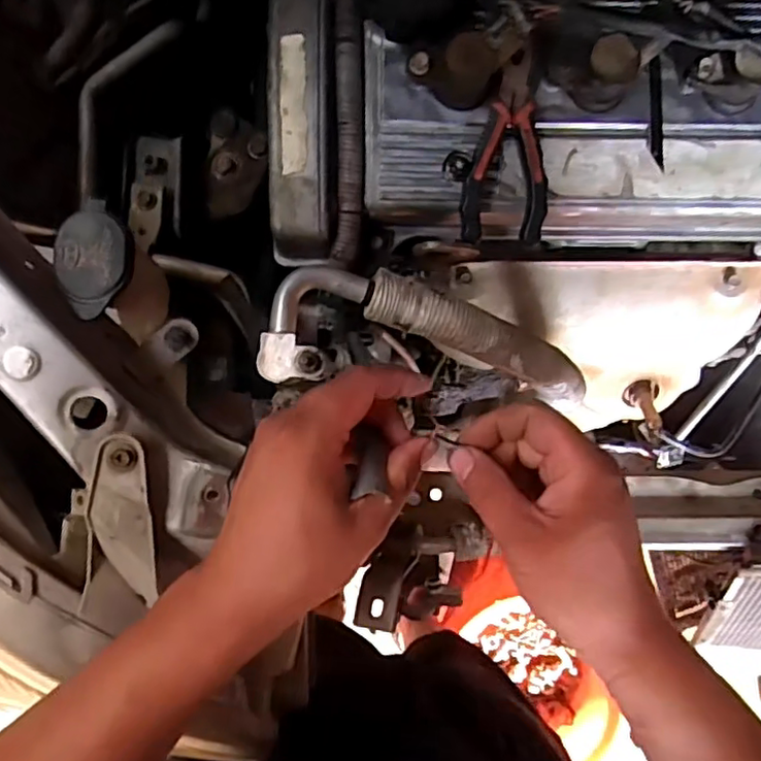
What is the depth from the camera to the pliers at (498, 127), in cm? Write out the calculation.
Opposite edges: (528, 45), (525, 245)
True size across the view ≈ 12.8 cm
Size in pixels = √((528 - 525)² + (245 - 45)²) = 200 px
Focal length ≈ 640 px
Distance = focal length · true size / size in pixels = 640 · 12.8 / 200 = 41.0 cm
